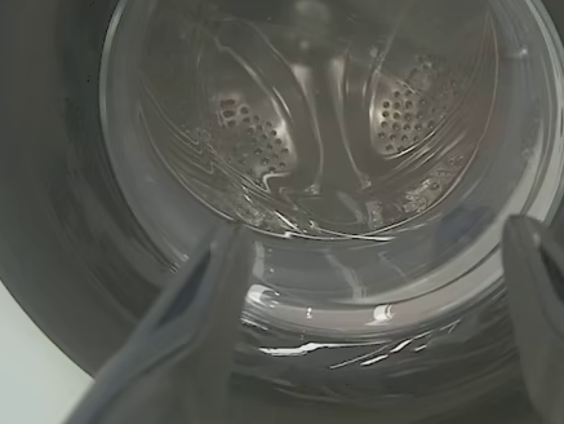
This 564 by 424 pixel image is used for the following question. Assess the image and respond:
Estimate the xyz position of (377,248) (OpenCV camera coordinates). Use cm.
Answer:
(7.7, 3.0, 50.1)

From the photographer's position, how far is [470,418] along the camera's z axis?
0.445 meters

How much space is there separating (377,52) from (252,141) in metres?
0.117

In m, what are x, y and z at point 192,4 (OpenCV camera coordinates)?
(-0.059, -0.138, 0.420)

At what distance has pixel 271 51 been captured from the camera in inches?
17.61

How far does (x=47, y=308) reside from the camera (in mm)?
469

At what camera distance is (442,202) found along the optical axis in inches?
19.06

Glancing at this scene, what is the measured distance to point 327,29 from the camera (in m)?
0.433

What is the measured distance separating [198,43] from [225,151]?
0.283 feet

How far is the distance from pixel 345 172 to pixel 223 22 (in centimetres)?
14.5

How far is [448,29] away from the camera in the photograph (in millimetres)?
413

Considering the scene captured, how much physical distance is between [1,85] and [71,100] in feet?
0.138

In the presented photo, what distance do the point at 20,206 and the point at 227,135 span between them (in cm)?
14.5

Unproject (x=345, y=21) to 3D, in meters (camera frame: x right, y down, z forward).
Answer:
(0.044, -0.132, 0.427)

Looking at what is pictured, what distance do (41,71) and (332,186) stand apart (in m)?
0.219

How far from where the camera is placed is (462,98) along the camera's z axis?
1.452ft

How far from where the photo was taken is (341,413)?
0.468 m

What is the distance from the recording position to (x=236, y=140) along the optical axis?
1.583 feet
